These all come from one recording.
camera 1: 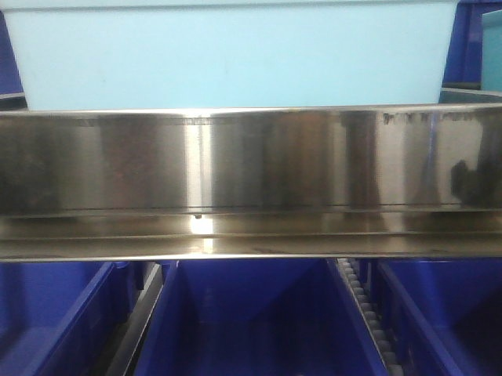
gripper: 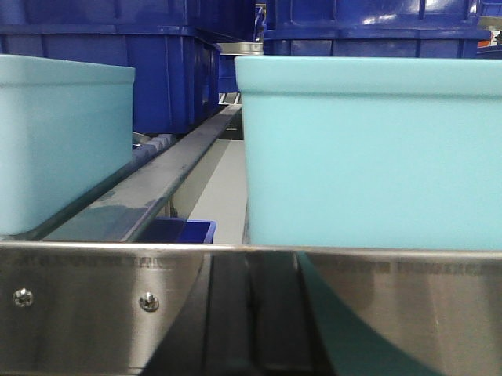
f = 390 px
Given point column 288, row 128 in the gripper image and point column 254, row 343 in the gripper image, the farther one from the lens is point column 288, row 128 in the gripper image.
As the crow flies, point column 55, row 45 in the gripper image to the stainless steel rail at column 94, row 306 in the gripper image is 20.2 inches.
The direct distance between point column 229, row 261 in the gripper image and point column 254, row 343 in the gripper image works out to 1.2 inches.
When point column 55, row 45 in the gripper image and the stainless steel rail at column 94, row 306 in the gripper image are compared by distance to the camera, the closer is the stainless steel rail at column 94, row 306 in the gripper image.
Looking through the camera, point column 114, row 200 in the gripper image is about 12.2 inches away.
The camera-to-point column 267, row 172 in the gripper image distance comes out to 9.1 inches.
